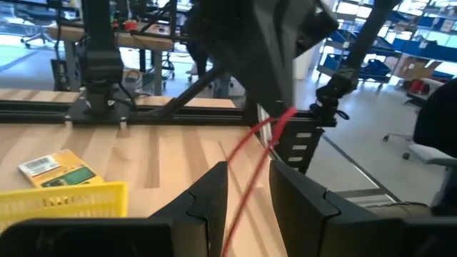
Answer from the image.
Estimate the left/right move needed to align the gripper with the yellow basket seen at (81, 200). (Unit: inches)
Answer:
Left by 7.6 in
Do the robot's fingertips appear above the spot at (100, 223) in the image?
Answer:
Yes
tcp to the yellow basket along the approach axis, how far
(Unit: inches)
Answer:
Around 5.4 in
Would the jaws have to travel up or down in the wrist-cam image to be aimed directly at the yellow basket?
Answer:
Down
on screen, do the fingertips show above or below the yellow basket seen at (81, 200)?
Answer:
Above
